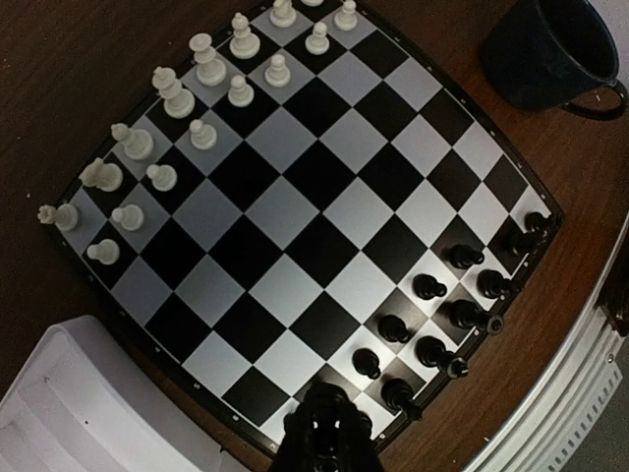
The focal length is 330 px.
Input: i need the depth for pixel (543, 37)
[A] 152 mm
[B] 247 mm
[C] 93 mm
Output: A
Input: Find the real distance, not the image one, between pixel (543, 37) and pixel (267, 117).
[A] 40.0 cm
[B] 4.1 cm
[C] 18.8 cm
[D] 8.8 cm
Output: C
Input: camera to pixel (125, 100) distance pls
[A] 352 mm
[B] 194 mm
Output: B
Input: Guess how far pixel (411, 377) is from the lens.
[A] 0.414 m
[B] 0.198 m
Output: B
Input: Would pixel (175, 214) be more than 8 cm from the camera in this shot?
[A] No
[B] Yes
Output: B
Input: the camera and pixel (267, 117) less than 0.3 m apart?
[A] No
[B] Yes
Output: B
